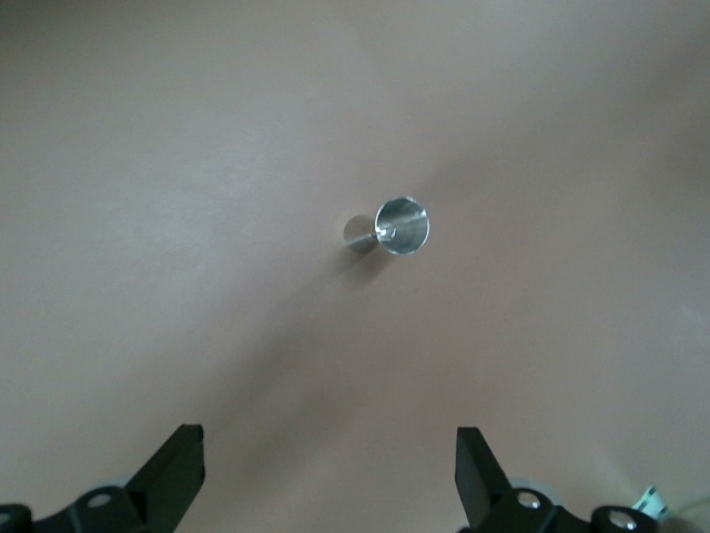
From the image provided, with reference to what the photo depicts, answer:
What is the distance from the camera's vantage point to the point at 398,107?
47.0 centimetres

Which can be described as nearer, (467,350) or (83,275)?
(83,275)

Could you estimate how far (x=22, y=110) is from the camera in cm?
36.4

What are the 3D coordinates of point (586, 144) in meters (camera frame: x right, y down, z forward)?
(0.293, -0.163, 0.549)

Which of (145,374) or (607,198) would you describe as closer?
(145,374)

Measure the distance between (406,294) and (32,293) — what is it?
0.35 meters

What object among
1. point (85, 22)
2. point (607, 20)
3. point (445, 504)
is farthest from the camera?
point (607, 20)

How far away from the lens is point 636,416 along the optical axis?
587 millimetres

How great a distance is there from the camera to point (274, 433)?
43.6 centimetres

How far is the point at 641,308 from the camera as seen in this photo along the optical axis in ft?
1.92

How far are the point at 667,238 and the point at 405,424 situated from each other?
453 mm

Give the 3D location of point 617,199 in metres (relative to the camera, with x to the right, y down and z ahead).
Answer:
(0.344, -0.096, 0.568)

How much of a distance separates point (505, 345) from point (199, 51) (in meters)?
0.46

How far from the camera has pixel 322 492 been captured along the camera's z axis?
1.485 ft

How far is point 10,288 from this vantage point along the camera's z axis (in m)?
0.36

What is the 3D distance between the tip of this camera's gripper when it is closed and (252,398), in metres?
0.29

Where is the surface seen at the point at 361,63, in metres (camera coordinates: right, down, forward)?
(0.002, -0.221, 0.455)

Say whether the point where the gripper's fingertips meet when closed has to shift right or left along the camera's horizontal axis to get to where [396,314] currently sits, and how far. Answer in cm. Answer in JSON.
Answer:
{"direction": "right", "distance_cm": 5.2}

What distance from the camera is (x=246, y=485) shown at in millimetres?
429

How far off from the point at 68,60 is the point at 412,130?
1.086 feet

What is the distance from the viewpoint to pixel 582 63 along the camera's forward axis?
0.54 m

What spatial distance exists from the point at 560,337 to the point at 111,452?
51.4 centimetres

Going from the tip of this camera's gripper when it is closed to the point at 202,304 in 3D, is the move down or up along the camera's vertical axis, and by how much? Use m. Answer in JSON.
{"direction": "up", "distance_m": 0.030}

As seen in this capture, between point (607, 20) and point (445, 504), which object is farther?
point (607, 20)

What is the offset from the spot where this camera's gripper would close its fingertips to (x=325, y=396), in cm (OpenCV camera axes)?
(-2.5, 7.0, 28.8)

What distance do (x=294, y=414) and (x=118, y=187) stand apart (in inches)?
10.88

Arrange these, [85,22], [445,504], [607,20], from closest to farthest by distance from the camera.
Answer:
1. [85,22]
2. [445,504]
3. [607,20]
